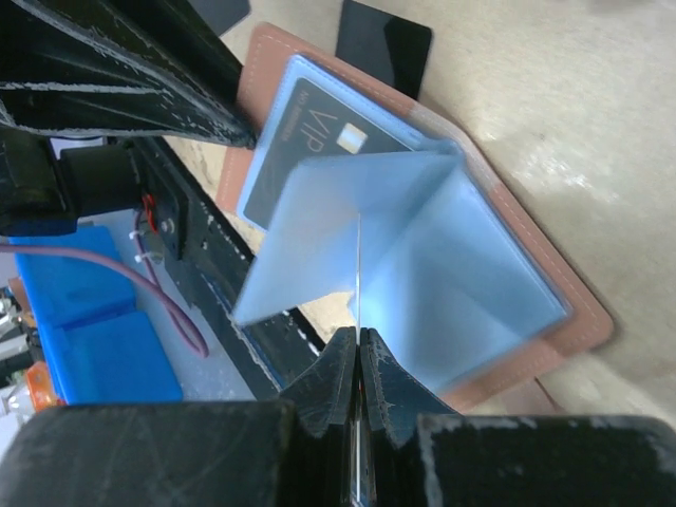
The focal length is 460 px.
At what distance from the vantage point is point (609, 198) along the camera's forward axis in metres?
0.126

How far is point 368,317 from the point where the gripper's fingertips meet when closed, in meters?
0.059

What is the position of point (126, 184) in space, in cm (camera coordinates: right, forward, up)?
(-19.4, 43.2, 6.3)

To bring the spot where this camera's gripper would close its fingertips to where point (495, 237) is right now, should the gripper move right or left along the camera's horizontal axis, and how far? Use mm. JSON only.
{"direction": "right", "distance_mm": 45}

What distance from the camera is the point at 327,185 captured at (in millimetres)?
136

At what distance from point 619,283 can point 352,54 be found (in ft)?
0.451

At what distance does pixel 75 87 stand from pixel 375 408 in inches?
5.62

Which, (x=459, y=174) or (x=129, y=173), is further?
(x=129, y=173)

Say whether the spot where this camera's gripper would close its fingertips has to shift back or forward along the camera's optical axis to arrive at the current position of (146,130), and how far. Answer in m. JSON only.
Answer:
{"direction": "forward", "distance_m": 0.026}

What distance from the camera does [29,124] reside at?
6.55 inches

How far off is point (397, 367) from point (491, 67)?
102 mm

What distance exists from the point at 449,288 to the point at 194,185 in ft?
0.911

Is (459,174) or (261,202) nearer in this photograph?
(459,174)

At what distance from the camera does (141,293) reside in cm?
60.5

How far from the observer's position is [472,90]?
153 mm

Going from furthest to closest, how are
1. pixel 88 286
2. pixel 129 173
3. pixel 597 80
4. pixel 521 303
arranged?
1. pixel 88 286
2. pixel 129 173
3. pixel 521 303
4. pixel 597 80

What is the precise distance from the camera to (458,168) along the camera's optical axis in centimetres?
15.5

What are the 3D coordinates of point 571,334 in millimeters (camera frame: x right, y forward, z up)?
(75, 141, -26)

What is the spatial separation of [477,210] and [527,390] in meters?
0.069

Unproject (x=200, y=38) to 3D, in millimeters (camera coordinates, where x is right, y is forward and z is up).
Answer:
(-47, 160, 73)

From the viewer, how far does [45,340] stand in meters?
0.546

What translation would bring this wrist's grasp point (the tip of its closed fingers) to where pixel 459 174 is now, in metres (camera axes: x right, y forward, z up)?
(0.035, 0.007, 0.055)

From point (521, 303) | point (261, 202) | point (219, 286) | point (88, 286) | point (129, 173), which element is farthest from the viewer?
point (88, 286)

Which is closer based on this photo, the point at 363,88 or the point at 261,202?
the point at 363,88

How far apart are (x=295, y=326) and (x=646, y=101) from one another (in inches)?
8.98

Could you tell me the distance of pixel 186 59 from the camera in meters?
0.164

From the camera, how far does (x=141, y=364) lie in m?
0.564
